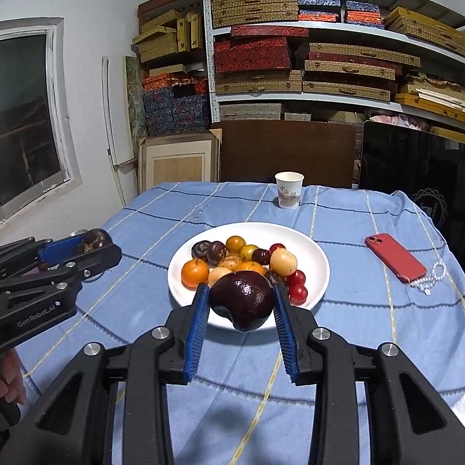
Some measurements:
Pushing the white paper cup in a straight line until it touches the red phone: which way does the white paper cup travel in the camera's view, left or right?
Right
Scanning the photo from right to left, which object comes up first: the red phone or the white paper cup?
The red phone
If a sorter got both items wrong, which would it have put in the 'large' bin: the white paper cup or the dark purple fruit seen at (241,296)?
The dark purple fruit
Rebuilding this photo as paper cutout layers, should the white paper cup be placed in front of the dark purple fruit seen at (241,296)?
No
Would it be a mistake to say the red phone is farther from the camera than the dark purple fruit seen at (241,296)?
No
